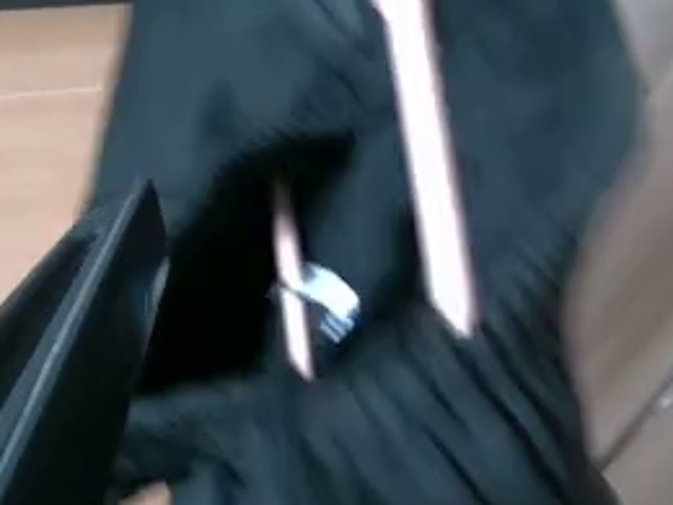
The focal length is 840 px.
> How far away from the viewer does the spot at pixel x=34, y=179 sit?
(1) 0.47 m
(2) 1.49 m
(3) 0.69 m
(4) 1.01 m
(2) 1.49 m
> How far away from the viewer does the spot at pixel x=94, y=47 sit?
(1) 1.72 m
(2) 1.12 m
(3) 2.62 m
(1) 1.72 m
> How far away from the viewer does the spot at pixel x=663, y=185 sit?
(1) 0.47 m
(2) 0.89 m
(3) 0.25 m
(2) 0.89 m
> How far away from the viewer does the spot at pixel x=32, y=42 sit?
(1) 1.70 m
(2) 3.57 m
(1) 1.70 m
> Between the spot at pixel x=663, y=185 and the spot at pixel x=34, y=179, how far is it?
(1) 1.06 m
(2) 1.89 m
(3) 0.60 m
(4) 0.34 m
(1) 1.06 m
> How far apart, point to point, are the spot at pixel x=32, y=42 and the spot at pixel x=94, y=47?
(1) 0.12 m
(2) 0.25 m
(1) 0.12 m
